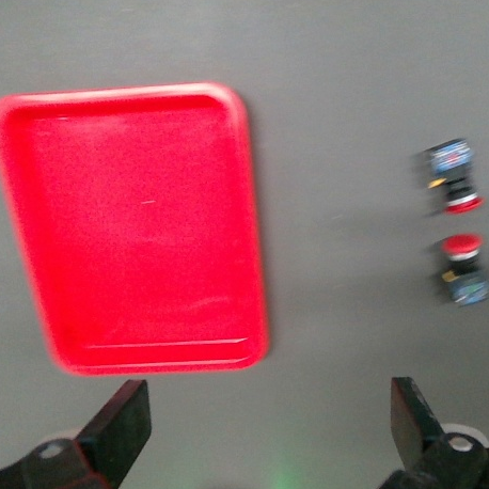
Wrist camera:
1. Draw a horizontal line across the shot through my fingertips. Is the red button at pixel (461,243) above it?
Yes.
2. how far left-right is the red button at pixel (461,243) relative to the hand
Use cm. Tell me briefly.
I'd say 19.5 centimetres to the right.
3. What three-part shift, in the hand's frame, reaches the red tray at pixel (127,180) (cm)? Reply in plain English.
Looks like 18.3 centimetres to the left, 11.2 centimetres up and 31.3 centimetres forward.
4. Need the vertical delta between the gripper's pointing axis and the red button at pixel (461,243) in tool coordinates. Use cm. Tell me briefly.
Approximately 4.1 centimetres up.
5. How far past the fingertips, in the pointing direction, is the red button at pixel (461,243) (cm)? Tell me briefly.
The red button at pixel (461,243): 30.9 centimetres.
